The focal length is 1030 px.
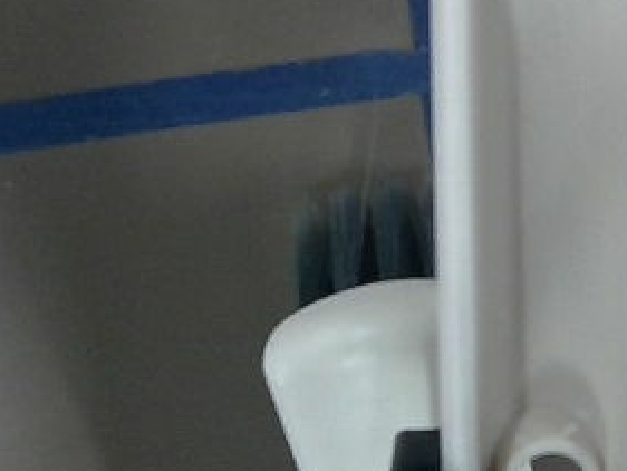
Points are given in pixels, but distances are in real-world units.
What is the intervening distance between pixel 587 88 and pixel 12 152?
12.1cm

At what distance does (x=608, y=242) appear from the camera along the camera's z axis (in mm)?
139

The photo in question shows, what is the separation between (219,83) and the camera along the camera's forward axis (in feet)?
0.680

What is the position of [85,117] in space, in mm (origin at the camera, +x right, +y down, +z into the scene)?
(-44, -23, 211)

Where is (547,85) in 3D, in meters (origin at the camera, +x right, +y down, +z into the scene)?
(0.033, -0.021, 0.141)

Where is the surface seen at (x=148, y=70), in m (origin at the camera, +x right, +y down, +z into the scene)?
(-0.031, -0.032, 0.207)

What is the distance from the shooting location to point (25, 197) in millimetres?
216

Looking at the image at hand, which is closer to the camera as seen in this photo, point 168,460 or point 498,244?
point 498,244

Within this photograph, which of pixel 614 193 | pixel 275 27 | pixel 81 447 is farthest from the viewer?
pixel 81 447

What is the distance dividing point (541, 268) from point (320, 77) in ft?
0.257

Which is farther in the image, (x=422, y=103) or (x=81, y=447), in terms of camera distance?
(x=81, y=447)

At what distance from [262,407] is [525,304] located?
9.6cm

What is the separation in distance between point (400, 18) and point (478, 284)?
0.080 meters

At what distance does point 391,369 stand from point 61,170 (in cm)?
7.7

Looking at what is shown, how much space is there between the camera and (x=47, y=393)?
0.745 feet

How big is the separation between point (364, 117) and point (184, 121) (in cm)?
3.5

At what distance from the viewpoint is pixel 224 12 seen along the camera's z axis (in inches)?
8.01

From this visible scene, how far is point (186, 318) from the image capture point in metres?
0.221

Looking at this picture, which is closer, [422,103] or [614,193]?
[614,193]

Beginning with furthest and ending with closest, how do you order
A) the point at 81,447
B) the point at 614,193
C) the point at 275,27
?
the point at 81,447
the point at 275,27
the point at 614,193

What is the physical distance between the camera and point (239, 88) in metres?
0.207

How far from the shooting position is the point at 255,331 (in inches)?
8.72

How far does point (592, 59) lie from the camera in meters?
0.139
